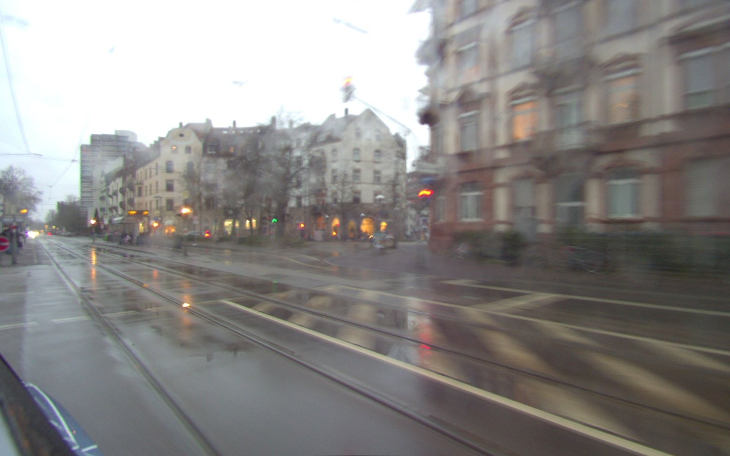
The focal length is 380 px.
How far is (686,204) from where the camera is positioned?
13.7m

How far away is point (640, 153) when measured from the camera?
14.9 metres

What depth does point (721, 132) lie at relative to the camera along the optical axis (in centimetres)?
1303

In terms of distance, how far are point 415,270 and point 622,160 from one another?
9581 millimetres

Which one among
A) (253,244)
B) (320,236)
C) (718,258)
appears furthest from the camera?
(320,236)

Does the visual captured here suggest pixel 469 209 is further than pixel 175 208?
No

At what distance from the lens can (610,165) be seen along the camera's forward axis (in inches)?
622

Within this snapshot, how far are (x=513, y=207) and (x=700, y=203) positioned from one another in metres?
6.92

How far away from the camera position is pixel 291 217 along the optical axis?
66.8 metres

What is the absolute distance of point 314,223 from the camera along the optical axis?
63973 millimetres

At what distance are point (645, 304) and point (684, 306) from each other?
880 millimetres

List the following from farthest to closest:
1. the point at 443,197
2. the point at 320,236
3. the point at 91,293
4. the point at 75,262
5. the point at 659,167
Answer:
the point at 320,236 > the point at 443,197 > the point at 75,262 > the point at 659,167 > the point at 91,293

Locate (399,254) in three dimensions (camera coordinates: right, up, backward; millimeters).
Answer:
(2237, -1492, -21037)

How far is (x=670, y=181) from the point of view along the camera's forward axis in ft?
46.2

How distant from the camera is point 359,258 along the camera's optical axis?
20.0m

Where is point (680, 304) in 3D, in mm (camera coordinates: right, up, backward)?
(8878, -2085, -10496)

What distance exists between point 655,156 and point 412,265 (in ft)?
33.2

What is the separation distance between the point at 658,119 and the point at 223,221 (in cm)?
6695

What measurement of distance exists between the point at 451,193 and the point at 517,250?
690 cm

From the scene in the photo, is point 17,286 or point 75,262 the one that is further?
point 75,262

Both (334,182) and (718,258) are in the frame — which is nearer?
(718,258)

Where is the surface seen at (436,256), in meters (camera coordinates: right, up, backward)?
(3.81, -1.42, -18.66)

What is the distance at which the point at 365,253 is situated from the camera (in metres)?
23.0
